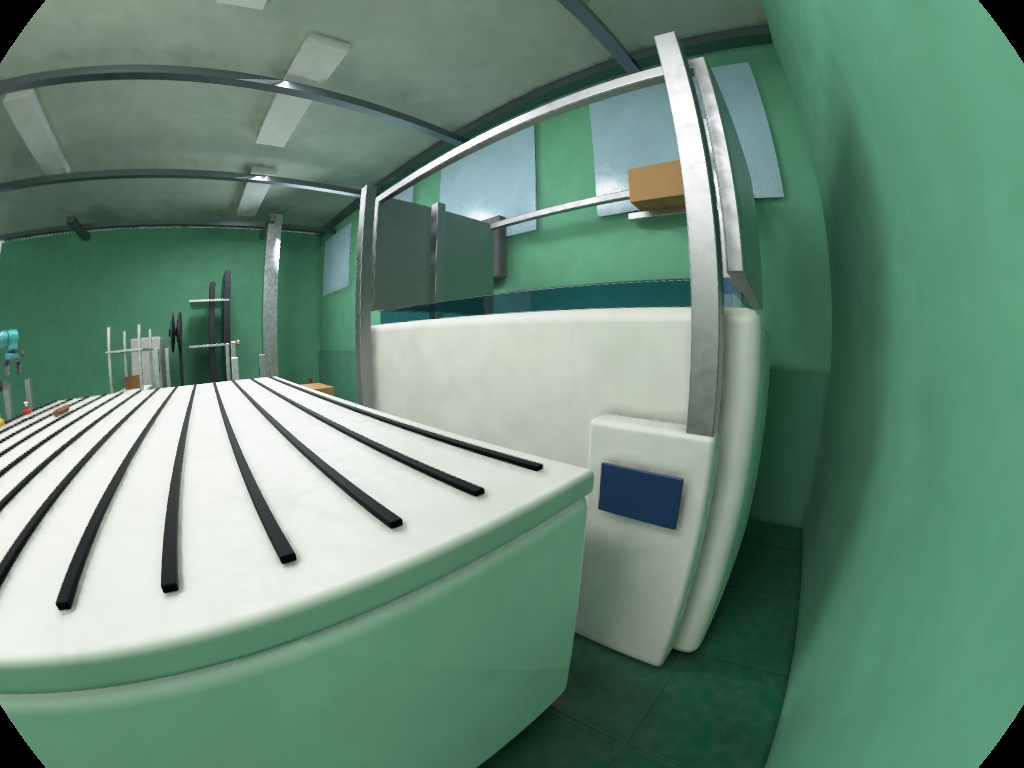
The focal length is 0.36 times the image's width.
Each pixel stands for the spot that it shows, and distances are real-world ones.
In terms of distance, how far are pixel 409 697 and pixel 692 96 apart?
1.539 metres

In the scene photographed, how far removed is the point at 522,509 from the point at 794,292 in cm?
217.7

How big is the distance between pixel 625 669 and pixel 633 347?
114.7 cm

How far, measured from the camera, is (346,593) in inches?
13.98

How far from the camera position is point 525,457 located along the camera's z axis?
0.867 metres

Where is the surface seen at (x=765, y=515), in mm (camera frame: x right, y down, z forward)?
(1674, 868, 1891)

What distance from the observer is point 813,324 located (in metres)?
1.648

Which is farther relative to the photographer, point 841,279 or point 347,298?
point 347,298

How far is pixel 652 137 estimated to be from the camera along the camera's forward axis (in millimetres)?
2124

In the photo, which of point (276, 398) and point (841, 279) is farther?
point (276, 398)

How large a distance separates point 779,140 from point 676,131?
5.647 ft

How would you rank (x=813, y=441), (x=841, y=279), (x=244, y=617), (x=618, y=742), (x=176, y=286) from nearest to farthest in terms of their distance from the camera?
(x=244, y=617), (x=618, y=742), (x=841, y=279), (x=813, y=441), (x=176, y=286)

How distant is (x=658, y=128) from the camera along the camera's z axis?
2.076 meters

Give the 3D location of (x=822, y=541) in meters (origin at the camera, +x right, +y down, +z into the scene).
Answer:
(1.342, 0.681, 1.063)

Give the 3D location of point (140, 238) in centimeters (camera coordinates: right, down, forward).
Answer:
(-669.7, -262.3, 370.3)

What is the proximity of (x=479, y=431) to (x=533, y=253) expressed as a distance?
1.990 metres

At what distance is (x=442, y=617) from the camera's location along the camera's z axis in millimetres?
456

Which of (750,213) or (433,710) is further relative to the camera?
(750,213)

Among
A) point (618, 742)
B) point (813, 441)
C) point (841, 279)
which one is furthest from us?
point (813, 441)

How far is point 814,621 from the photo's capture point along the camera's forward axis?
75.9 centimetres

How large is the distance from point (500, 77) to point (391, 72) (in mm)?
967

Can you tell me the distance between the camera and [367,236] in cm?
209.5

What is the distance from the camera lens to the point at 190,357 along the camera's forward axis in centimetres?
484.7
